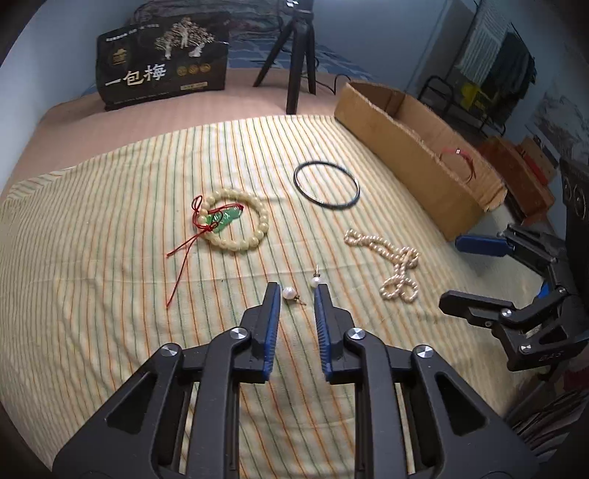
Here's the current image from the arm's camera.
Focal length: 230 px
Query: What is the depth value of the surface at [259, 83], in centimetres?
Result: 36.0
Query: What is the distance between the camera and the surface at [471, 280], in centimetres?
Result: 19.7
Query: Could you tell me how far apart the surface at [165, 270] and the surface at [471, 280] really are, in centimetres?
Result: 30.2
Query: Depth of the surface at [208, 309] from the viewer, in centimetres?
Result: 13.8
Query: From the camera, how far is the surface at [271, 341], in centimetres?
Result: 7.5
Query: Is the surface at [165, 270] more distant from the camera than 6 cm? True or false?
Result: True.
